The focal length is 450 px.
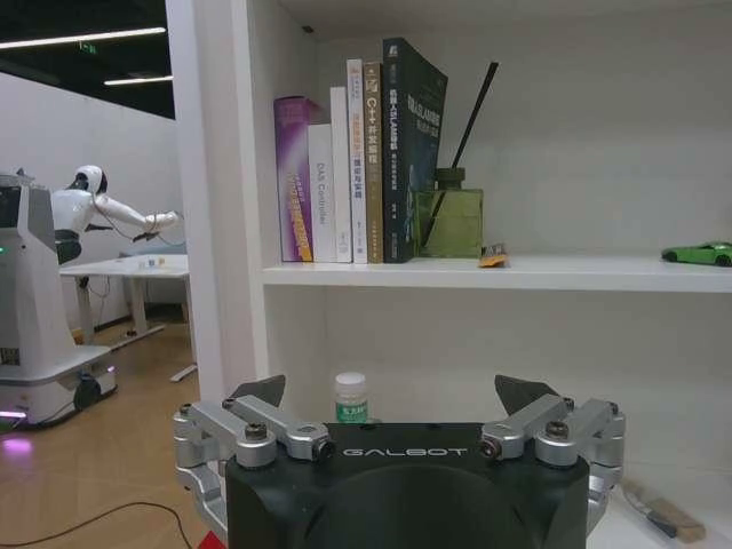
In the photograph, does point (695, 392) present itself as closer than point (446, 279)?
No

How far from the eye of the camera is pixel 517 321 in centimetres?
71.6

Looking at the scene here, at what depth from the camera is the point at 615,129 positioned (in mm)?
638

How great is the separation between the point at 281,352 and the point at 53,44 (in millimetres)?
7245

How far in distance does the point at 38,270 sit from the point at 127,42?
16.415ft

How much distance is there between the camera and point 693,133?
0.619m

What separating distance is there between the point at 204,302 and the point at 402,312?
0.368 metres

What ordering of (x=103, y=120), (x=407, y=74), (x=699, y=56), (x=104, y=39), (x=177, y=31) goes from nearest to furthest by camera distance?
(x=407, y=74), (x=699, y=56), (x=177, y=31), (x=103, y=120), (x=104, y=39)

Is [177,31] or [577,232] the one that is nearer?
[577,232]

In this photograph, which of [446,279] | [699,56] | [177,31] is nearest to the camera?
[446,279]

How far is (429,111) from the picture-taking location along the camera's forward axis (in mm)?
626

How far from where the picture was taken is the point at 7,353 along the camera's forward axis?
232.6 cm

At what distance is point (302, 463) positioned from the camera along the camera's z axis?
0.135 metres

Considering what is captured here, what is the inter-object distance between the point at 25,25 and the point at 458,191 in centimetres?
753.9

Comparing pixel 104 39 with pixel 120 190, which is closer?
pixel 120 190

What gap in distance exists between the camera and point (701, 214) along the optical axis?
2.078ft

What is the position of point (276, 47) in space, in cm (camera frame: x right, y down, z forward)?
(-11.4, -29.2, 55.9)

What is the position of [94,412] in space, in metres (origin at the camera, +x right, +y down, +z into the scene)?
(-1.561, 0.757, 2.551)

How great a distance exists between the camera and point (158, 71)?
573.5 cm

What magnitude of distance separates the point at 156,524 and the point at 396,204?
1719mm

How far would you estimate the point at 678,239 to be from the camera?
645mm

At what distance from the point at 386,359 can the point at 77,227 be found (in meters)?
2.566

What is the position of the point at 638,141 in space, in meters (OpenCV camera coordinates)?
(0.388, -0.198, 0.635)
